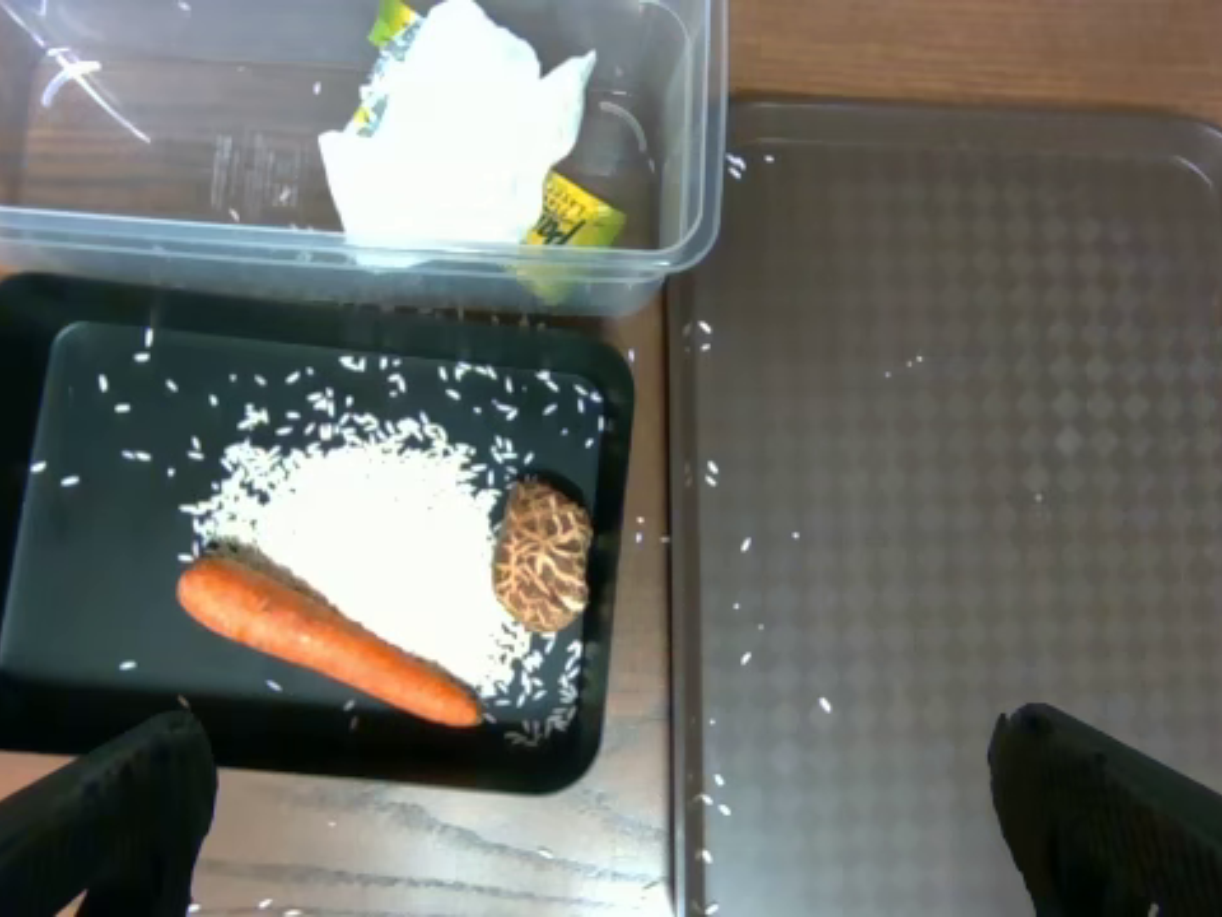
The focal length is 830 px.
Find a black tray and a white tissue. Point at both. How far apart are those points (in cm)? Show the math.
Black tray: at (52, 561), depth ≈ 35.5 cm
White tissue: at (436, 179), depth ≈ 34.2 cm
Offset across the image ≈ 23.4 cm
Depth offset = 35.5 - 34.2 = 1.3 cm
Straight-line distance = √(offset across the image² + depth offset²) = √(23.4² + 1.3²) = 23.4 cm
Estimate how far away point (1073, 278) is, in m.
0.401
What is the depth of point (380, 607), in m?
0.359
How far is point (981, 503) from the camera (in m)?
0.385
